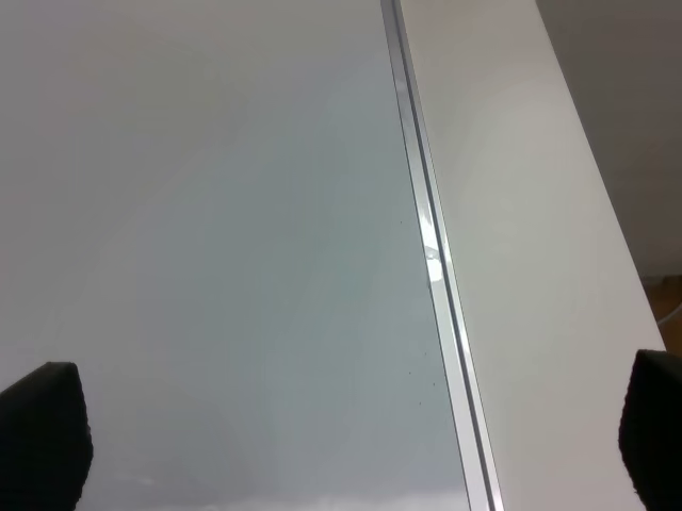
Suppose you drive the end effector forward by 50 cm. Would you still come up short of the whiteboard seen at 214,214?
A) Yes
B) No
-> B)
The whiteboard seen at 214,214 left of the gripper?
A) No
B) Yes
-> B)
